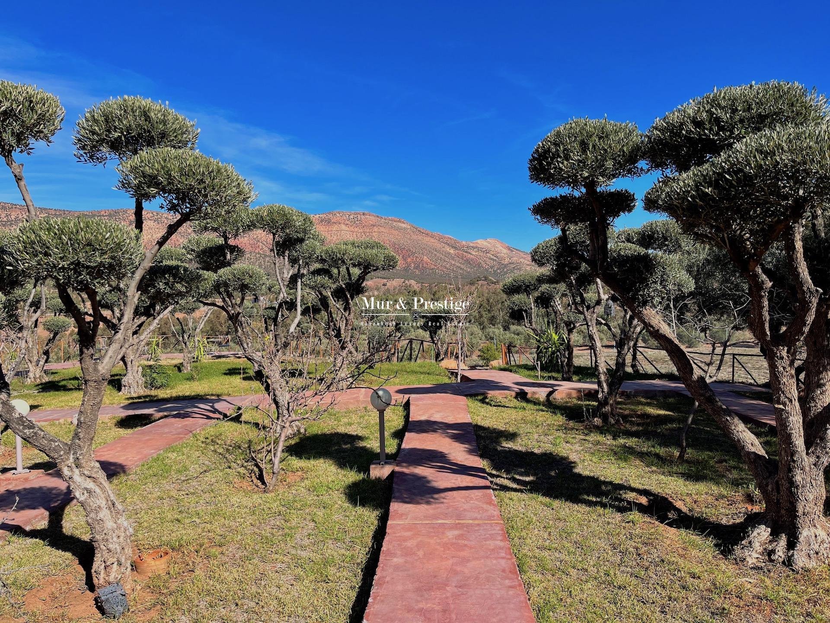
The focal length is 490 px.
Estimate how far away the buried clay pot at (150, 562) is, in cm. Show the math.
Opposite edges: (133, 562), (171, 554)
Actual size ≈ 31.4 cm
Size in pixels = √((171 - 133)² + (562 - 554)²) = 39 px
Depth = focal length × actual size / size in pixels = 490 × 31.4 / 39 = 394.5 cm
